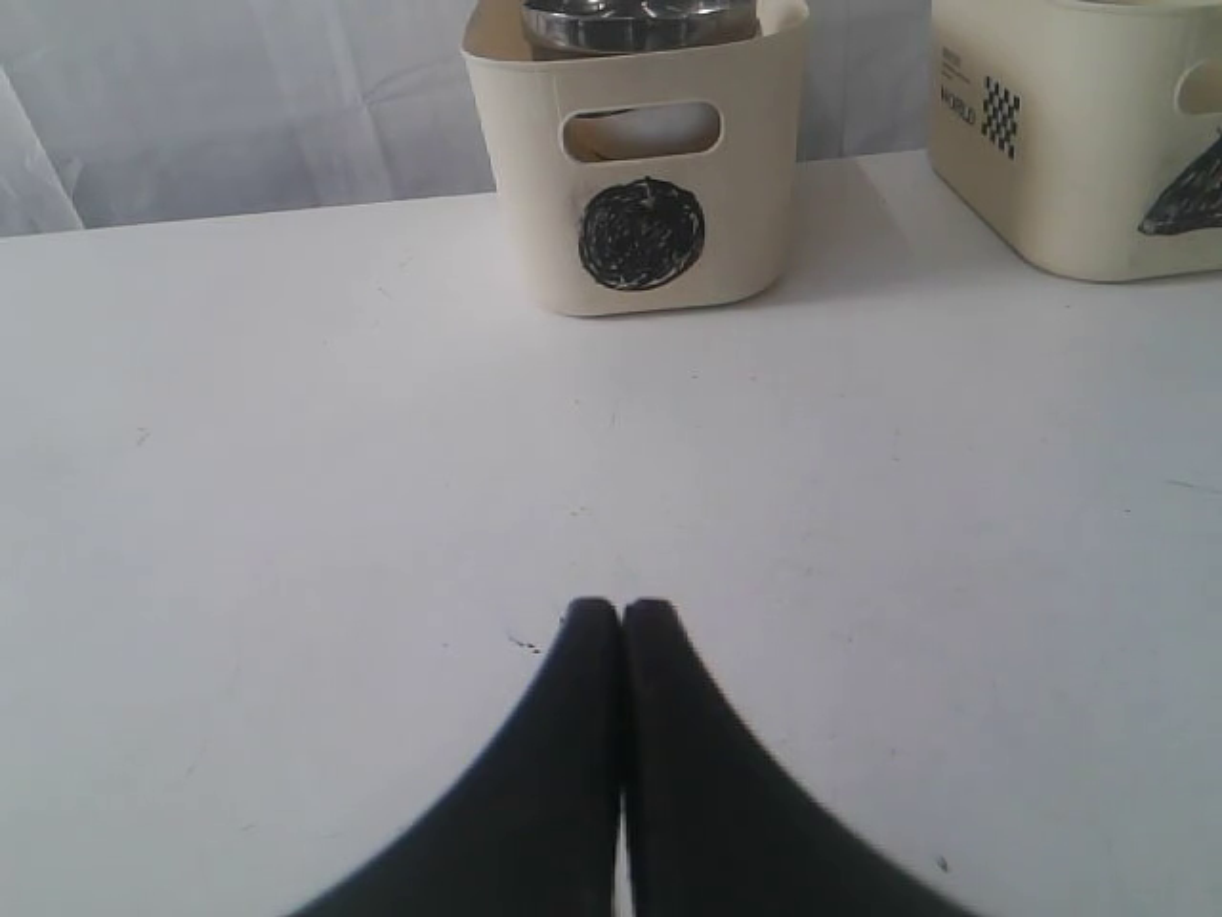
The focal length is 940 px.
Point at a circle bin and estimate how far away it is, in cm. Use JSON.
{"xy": [625, 224], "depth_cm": 48.7}
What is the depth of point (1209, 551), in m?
0.343
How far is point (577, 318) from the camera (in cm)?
53.5
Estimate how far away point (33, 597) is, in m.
0.381
